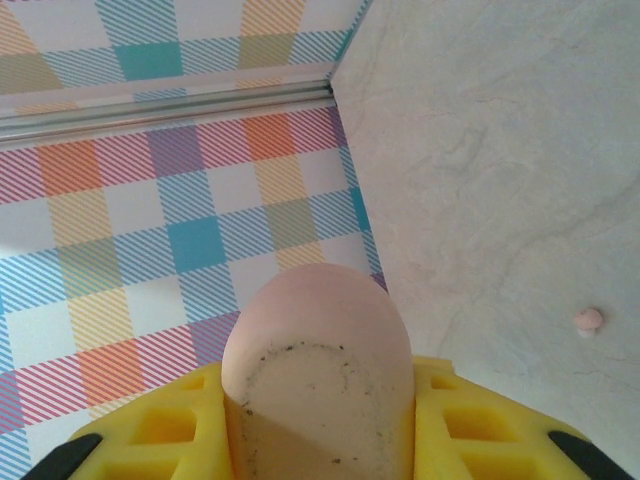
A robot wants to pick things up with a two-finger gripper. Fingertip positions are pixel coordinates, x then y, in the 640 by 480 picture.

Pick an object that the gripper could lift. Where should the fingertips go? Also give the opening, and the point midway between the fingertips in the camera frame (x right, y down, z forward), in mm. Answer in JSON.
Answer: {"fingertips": [[571, 303], [611, 338]], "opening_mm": 38, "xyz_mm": [222, 64, 314]}

